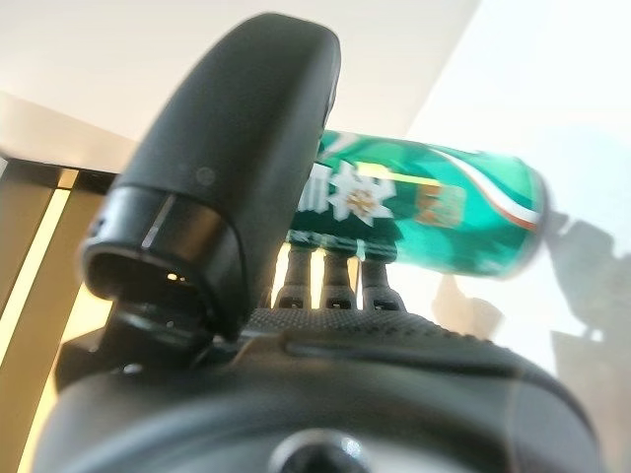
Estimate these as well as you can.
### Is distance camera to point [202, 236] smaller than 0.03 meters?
Nope

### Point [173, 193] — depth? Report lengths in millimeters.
46

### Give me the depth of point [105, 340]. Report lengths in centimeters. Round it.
5

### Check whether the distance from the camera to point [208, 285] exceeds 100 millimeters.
Nope

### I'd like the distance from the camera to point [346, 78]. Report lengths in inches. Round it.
11

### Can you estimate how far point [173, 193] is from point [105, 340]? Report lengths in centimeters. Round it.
3

